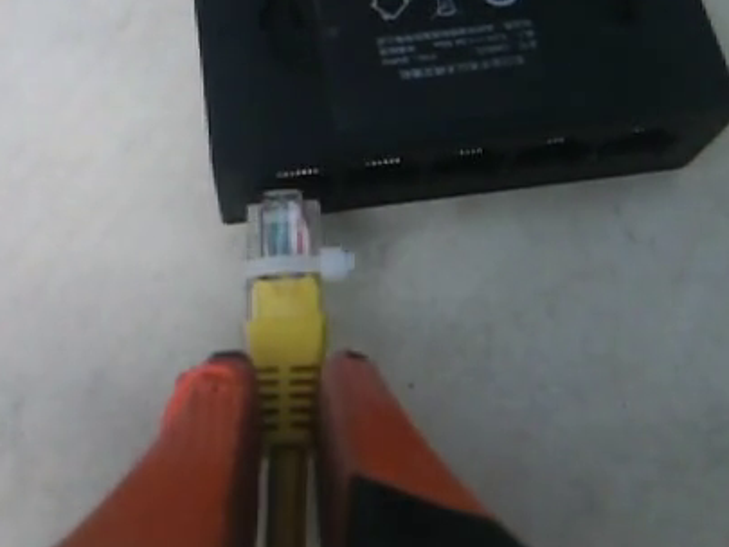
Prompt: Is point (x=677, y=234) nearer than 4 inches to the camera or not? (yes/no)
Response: No.

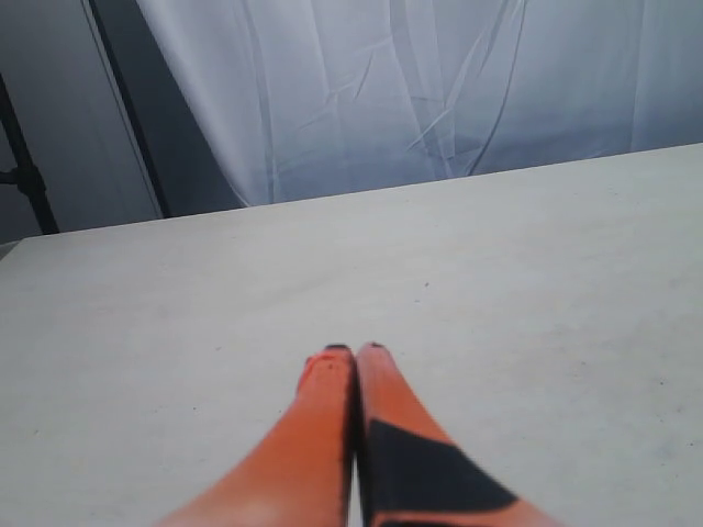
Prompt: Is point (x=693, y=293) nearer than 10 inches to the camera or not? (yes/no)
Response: No.

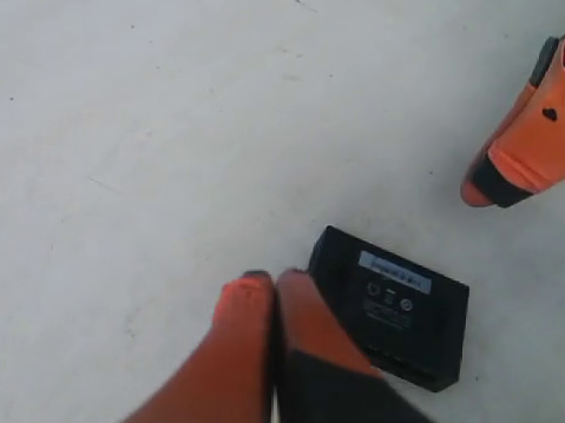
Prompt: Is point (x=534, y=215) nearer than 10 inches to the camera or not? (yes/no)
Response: No.

